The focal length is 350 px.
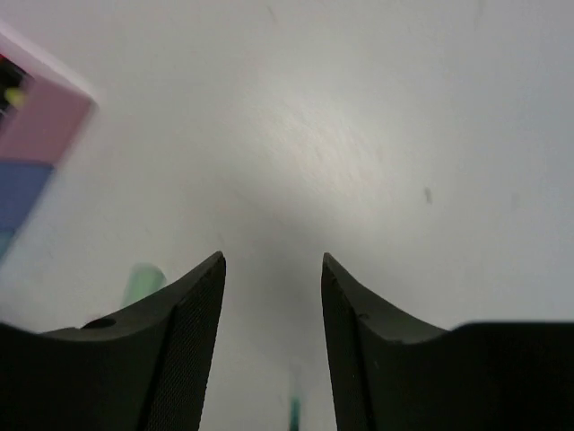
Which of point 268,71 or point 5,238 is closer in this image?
point 268,71

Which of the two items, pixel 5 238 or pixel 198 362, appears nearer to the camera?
pixel 198 362

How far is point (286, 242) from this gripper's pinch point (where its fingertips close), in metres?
0.165

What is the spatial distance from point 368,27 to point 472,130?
0.399ft

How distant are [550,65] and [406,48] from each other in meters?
0.115

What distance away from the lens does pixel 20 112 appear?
265 millimetres

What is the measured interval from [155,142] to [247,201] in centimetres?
9.9

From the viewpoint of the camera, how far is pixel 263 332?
0.325 meters

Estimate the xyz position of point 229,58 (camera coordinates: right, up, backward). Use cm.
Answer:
(-5.0, 14.0, -30.2)

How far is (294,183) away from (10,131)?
0.742ft

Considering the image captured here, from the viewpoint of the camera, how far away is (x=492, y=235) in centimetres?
29.7

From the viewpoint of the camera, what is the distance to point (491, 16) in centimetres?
28.0

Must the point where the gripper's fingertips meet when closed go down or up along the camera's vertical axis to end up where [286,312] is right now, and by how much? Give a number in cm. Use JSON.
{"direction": "down", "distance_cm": 6.7}

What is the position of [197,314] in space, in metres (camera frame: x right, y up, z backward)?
(-0.026, -0.028, -0.103)

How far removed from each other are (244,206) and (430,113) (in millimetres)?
177

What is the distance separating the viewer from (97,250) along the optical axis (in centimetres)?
33.2

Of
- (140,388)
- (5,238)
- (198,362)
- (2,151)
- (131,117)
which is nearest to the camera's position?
(140,388)

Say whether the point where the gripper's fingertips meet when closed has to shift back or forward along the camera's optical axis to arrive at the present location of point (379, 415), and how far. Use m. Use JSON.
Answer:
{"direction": "back", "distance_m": 0.084}

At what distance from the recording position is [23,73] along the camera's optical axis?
0.984 feet

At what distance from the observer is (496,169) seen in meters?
0.291

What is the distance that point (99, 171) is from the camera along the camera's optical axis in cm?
32.4

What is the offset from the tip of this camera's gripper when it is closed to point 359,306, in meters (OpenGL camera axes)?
(0.025, -0.005, 0.060)

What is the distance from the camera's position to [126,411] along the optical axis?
64mm

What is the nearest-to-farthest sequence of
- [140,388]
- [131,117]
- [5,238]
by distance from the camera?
[140,388] < [131,117] < [5,238]

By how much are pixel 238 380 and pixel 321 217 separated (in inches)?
6.84

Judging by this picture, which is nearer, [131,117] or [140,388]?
[140,388]

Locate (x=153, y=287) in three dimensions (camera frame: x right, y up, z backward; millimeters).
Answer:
(-126, -63, -330)
